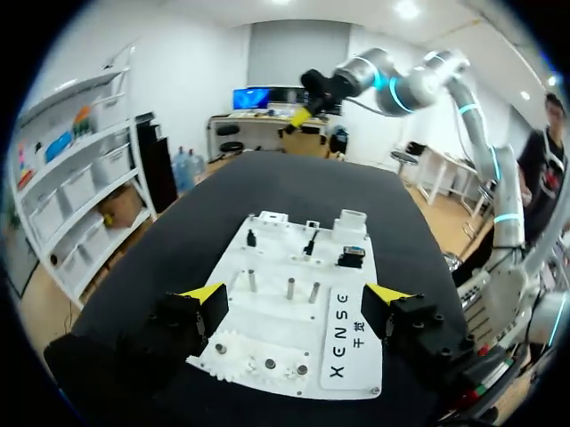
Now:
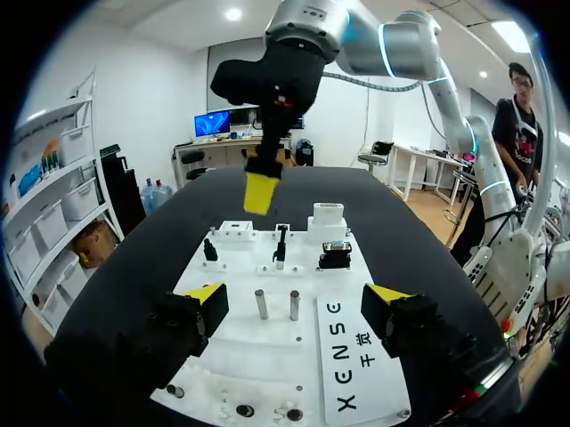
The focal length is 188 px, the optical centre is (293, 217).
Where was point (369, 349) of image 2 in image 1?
[361, 335]
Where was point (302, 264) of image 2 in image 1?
[324, 259]
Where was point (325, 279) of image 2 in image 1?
[340, 274]
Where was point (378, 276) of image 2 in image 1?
[383, 278]
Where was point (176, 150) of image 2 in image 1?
[212, 121]
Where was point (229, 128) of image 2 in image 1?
[267, 105]
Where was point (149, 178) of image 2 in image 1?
[181, 146]
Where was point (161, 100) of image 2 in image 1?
[199, 72]
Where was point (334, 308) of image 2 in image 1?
[342, 298]
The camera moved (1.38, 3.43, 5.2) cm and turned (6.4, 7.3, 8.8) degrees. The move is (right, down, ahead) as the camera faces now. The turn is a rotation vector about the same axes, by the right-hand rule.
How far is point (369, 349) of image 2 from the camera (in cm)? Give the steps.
Same point in image 1: (361, 335)
Lens distortion: too large to triangulate
Depth by eye ≈ 13.1 cm
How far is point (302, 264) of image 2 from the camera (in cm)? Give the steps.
Same point in image 1: (324, 259)
Lens distortion: small
Without the rotation = (324, 259) rotated by (-6.4, -7.3, -8.8) degrees = (308, 277)
Parallax in y = 277 − 264 = 13 px
Pixels from centre = 277 − 217 = 60 px
Depth = (focal length × move down − pixels from centre × move ahead) / parallax = (188 × 3.43 − 60 × 5.2) / 13 = (644.84 − 312) / 13 = 332.84 / 13 = 25.6 cm
